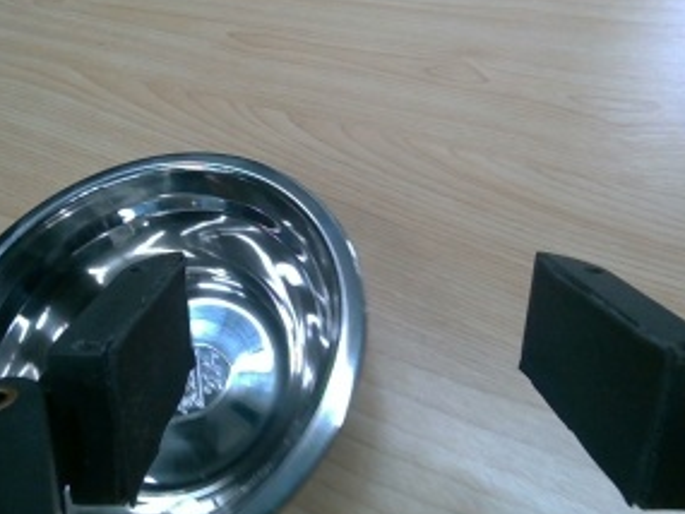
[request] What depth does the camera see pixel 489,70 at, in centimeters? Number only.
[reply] 26.1
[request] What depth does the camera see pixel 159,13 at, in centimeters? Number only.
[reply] 33.5
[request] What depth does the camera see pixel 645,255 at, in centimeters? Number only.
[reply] 19.4
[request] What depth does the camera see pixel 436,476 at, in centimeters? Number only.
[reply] 16.0
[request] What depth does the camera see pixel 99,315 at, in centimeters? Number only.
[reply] 7.7
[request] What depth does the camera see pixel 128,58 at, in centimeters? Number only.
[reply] 30.9
